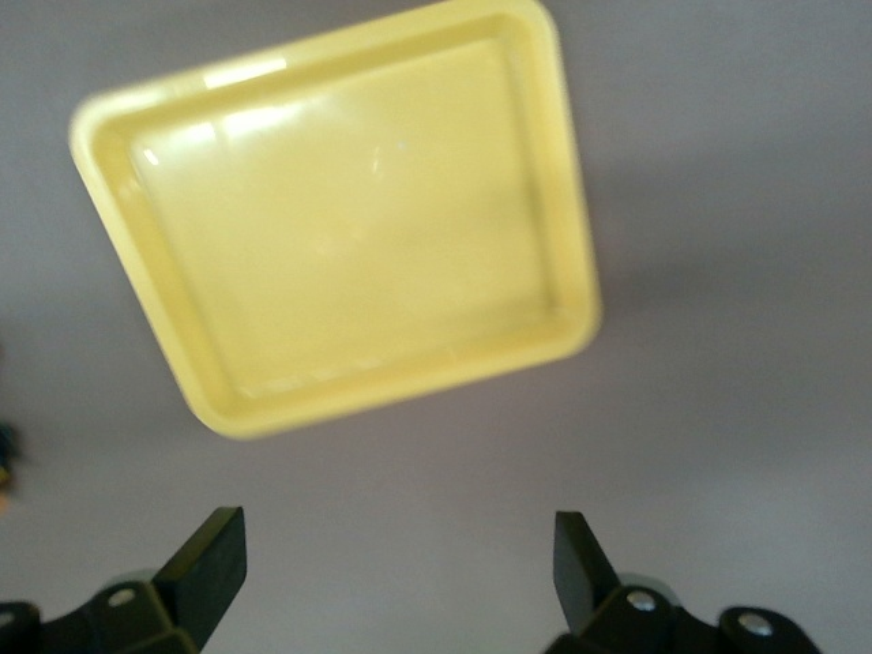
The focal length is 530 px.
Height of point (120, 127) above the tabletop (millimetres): 17
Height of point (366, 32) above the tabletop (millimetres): 18
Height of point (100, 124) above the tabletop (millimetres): 26
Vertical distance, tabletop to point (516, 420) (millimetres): 0
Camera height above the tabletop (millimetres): 413
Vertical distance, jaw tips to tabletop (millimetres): 279
